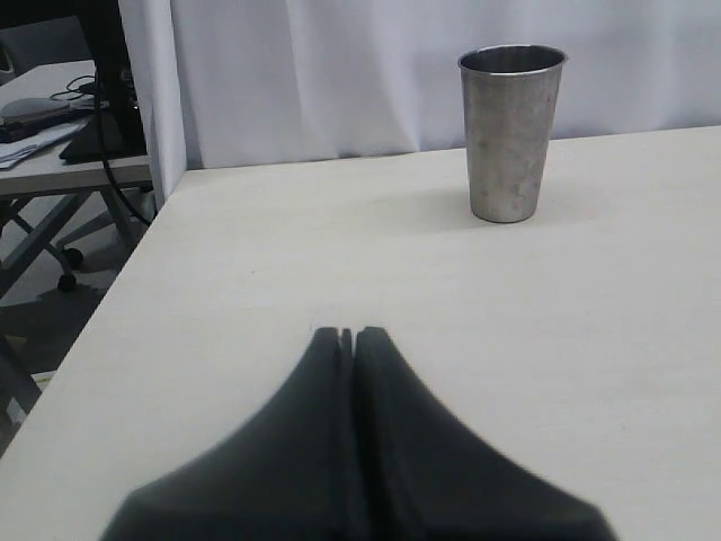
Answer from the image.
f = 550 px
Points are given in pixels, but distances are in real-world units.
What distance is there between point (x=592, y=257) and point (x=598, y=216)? 6.8 cm
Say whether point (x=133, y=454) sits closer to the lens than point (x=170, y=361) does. Yep
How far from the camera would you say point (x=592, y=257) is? 46.4 cm
